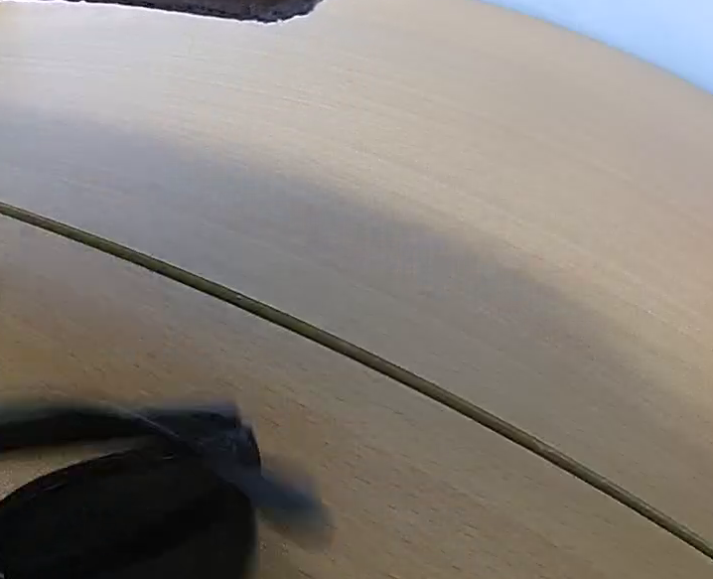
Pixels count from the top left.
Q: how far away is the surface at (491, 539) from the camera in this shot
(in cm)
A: The depth of the surface at (491, 539) is 14.1cm.
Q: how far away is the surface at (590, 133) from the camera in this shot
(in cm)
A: The depth of the surface at (590, 133) is 41.7cm.
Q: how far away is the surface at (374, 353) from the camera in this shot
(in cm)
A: The depth of the surface at (374, 353) is 18.7cm.
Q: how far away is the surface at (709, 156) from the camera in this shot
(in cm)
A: The depth of the surface at (709, 156) is 47.0cm.
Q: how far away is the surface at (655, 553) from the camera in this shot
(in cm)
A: The depth of the surface at (655, 553) is 14.8cm.
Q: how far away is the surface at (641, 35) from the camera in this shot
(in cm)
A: The depth of the surface at (641, 35) is 74.9cm.
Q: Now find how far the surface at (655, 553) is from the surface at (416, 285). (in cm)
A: The surface at (416, 285) and the surface at (655, 553) sit about 12.1cm from each other.
